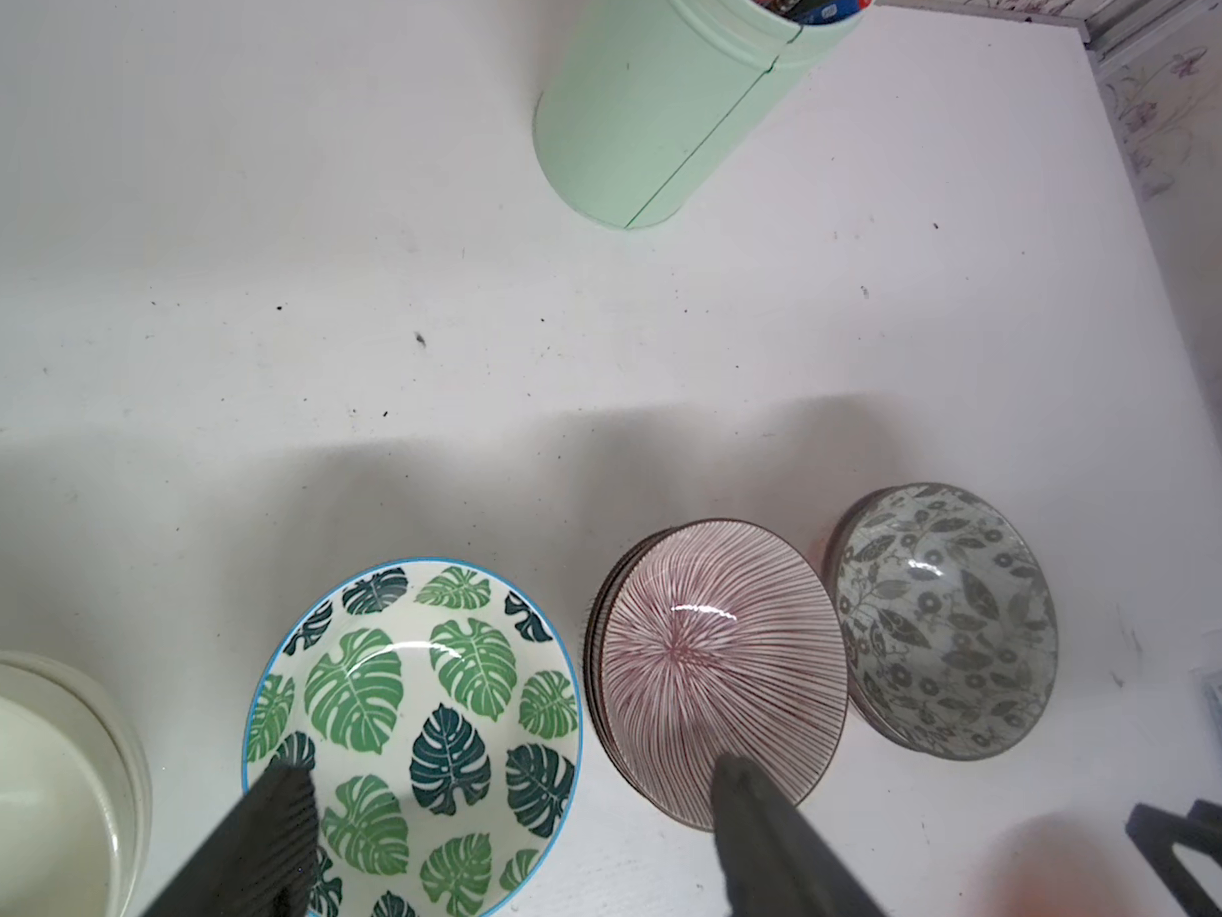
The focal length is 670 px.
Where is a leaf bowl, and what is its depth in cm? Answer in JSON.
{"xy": [390, 682], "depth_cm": 28.5}
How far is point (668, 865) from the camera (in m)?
0.324
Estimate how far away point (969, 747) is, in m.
0.308
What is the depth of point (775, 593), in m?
0.299
